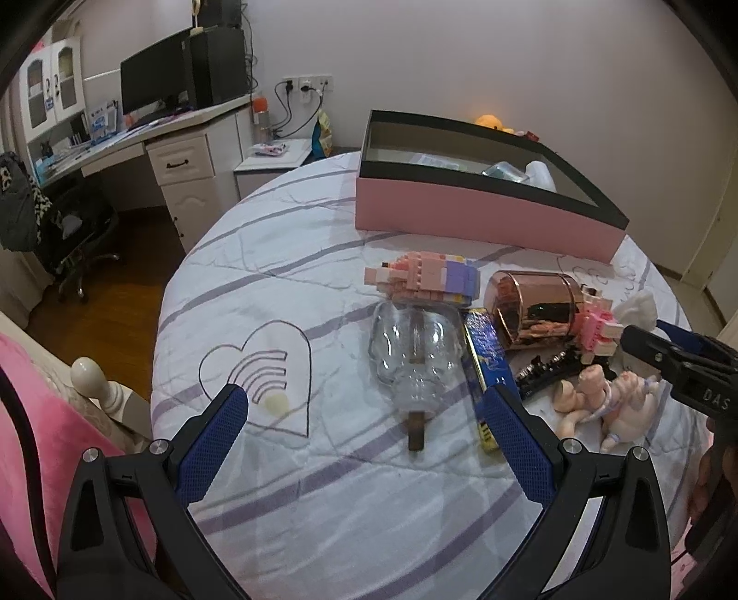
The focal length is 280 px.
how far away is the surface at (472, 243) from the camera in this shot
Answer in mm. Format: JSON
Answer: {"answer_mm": 217}
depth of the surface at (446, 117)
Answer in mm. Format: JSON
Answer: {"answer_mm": 1100}
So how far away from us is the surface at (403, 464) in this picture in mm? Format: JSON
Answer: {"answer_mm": 106}
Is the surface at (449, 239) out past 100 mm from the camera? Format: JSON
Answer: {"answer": true}
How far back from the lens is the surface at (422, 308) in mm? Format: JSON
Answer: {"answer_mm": 140}
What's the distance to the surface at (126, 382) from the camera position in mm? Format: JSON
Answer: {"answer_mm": 797}
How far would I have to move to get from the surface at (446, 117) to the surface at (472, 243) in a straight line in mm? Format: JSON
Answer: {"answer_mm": 1259}
